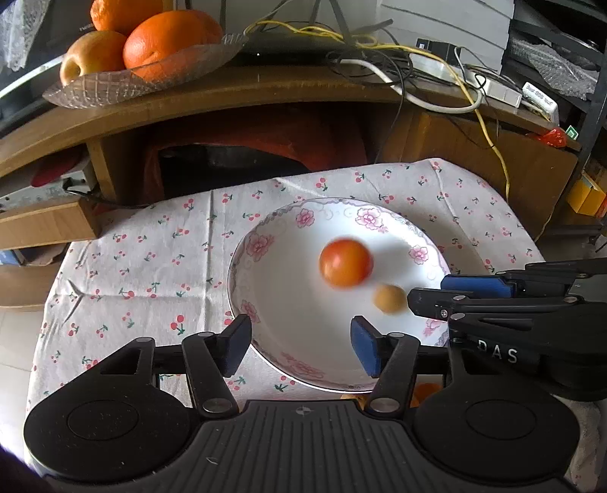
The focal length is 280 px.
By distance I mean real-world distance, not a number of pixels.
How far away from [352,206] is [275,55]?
23.6cm

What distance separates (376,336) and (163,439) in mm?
88

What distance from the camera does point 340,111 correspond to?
0.48m

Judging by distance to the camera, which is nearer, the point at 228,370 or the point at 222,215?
the point at 228,370

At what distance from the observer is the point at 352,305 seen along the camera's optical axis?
23.1cm

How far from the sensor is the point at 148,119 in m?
0.22

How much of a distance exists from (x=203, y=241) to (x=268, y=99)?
0.16 m

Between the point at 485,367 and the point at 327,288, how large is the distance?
6.81 inches

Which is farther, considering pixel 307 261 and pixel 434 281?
pixel 307 261

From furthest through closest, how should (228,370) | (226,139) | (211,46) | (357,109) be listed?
(357,109)
(226,139)
(211,46)
(228,370)

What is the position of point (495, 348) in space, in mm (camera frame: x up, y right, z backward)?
(-34, 71, -83)

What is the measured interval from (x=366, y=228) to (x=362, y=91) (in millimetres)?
153

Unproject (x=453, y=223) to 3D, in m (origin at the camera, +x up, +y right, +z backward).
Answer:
(0.039, 0.181, -0.308)

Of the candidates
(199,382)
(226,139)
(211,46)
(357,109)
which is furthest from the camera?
(357,109)

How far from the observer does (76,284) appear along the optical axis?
22.7 cm

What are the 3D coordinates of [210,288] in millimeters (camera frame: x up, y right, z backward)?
(-28, -82, -240)

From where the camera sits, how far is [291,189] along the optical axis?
12.97 inches

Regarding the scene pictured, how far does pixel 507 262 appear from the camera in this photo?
0.884 ft

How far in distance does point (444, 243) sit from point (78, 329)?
15.13 inches

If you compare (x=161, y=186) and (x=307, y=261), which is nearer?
(x=307, y=261)

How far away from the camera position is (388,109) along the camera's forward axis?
397 millimetres

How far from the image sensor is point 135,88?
0.20 metres

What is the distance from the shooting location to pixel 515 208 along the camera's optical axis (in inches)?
16.67
